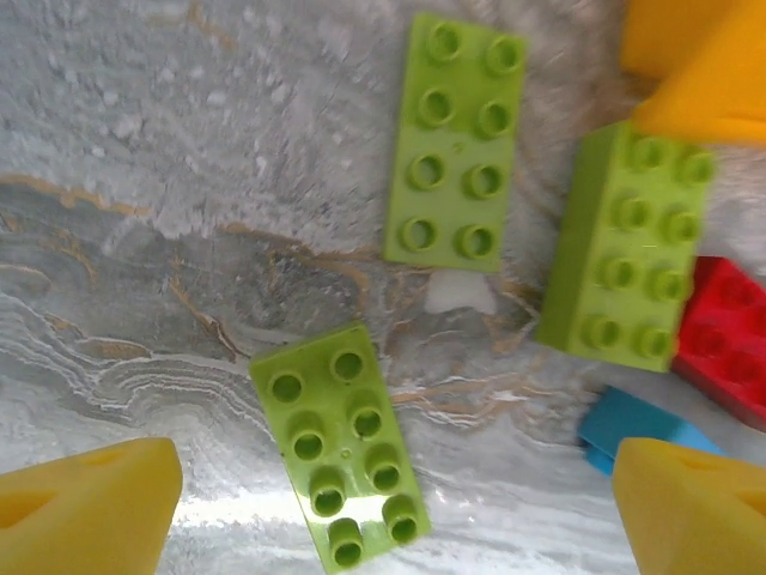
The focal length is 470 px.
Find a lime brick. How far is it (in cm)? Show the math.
Position in the image: (459, 113)
Edges: (440, 266), (470, 24)
Span in the image = √((470 − 440)² + (266 − 24)²) = 244 px
Real span ≈ 6.3 cm
Depth = focal length × real span ÷ span in the image = 470 × 6.3 ÷ 244 = 12.1 cm
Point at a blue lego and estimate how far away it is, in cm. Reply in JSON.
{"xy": [620, 416], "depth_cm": 13.9}
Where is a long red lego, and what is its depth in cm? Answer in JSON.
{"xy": [722, 336], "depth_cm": 13.3}
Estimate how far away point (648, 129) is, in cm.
11.6
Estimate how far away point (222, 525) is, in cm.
12.9
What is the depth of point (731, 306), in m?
0.133
